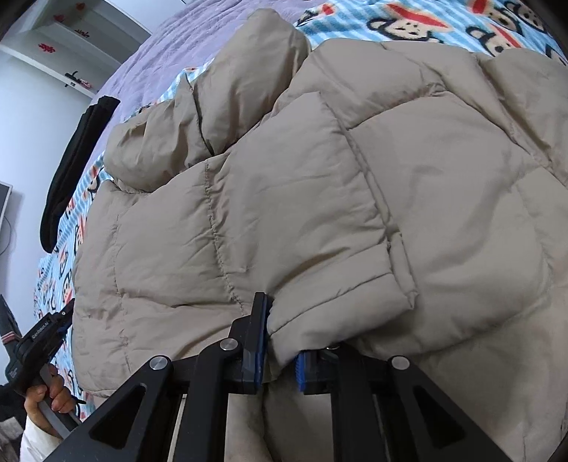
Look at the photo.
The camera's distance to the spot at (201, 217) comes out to 12.8 centimeters.
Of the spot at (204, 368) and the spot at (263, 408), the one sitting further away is the spot at (263, 408).
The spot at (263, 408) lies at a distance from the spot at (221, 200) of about 11.6 centimeters.
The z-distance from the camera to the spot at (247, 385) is 6.2 centimeters.
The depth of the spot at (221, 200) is 12.9 centimeters.
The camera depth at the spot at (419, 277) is 8.3 centimeters.
